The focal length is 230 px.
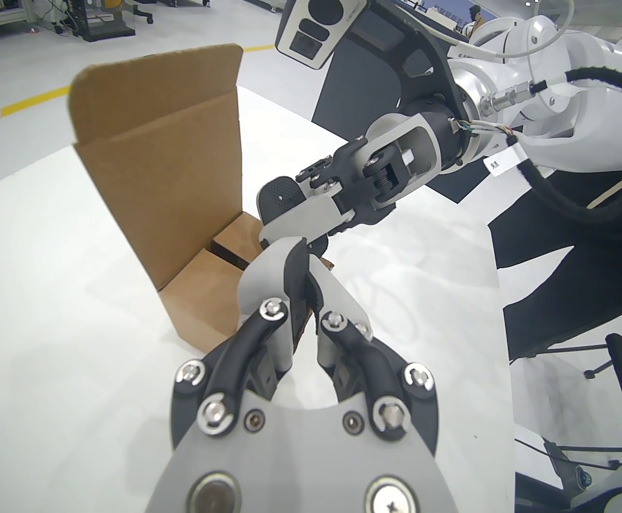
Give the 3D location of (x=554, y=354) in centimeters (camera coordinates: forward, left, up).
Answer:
(130.1, -155.0, -58.4)

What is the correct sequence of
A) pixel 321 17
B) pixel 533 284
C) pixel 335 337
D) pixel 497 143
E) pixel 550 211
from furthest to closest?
pixel 533 284 > pixel 550 211 > pixel 497 143 > pixel 321 17 > pixel 335 337

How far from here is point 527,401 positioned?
1065mm

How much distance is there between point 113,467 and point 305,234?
0.19 m

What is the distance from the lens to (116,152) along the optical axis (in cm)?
7.5

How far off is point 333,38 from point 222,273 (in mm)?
152

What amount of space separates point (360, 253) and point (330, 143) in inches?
10.03

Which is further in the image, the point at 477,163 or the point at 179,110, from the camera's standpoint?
the point at 477,163

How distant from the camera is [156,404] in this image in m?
0.16

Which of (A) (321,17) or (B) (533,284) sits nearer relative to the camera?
(A) (321,17)

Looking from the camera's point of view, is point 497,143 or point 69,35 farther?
point 69,35

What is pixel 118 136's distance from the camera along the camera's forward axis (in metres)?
0.07

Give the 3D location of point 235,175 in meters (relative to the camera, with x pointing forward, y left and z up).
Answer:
(0.142, 0.041, 0.052)

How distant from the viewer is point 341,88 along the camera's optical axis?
0.88 metres

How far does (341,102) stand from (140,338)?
1.06m

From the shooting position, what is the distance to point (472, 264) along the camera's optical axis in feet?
1.17

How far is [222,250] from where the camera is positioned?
153mm

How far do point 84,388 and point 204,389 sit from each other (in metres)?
0.15

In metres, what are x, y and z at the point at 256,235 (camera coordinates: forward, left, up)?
(0.164, 0.033, 0.017)

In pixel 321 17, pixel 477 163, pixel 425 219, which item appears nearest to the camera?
pixel 321 17

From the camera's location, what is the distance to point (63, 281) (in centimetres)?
18.2

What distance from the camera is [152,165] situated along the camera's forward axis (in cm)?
8.9

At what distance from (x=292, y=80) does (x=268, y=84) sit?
42.4cm
